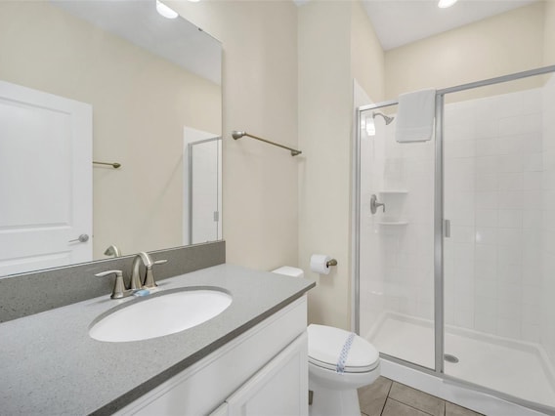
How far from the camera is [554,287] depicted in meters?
1.48

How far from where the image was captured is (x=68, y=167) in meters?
0.86

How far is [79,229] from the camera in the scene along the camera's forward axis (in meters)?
0.89

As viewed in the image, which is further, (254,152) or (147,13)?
(254,152)

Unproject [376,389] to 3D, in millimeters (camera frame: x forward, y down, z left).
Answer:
(1612, 1158, -638)

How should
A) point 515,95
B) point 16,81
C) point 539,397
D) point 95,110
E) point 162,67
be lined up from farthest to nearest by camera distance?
point 515,95, point 539,397, point 162,67, point 95,110, point 16,81

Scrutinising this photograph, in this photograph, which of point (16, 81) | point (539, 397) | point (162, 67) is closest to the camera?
point (16, 81)

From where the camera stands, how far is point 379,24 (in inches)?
83.7

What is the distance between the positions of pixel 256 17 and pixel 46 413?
1.89 metres

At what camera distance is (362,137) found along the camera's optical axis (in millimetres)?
1851

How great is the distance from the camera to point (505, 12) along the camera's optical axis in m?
1.98

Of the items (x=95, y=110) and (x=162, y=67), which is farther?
(x=162, y=67)

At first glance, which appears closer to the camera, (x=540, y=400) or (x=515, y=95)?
(x=540, y=400)

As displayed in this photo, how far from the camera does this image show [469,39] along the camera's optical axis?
6.99 feet

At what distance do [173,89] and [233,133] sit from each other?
0.34 m

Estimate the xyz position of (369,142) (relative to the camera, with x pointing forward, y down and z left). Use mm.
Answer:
(1926, -505, -710)

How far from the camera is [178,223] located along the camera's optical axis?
1.19m

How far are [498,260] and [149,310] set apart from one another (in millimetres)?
2303

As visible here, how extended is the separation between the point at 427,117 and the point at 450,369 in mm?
1616

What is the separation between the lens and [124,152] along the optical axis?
1.01 m

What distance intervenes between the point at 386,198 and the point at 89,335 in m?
2.06

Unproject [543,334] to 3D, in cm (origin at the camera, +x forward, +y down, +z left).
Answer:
(158, 82, -173)

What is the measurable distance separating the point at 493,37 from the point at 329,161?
70.3 inches
